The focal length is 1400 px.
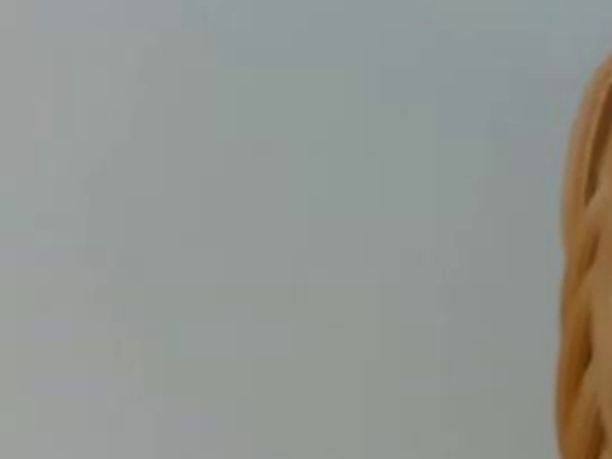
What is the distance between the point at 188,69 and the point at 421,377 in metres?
0.075

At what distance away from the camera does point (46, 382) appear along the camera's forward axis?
24.3 cm

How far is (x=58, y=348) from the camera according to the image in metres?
0.245

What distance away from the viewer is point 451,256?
0.936 feet

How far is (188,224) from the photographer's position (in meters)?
0.263

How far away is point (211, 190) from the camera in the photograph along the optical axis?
0.267m

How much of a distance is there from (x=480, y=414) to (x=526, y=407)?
0.011 meters

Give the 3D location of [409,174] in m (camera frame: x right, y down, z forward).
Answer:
(0.021, -0.011, 0.286)

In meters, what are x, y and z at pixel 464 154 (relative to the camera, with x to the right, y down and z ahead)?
(0.033, -0.015, 0.293)

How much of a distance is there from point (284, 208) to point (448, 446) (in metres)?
0.057

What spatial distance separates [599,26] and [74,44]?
12.2 cm

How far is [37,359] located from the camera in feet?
0.797

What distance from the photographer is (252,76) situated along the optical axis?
0.909 ft

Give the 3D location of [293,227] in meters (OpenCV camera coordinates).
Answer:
(-0.002, 0.000, 0.273)

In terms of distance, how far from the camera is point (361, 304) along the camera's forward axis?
275mm

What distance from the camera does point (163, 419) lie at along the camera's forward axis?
25.1 cm

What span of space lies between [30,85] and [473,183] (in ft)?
0.307

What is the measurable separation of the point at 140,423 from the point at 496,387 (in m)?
0.075
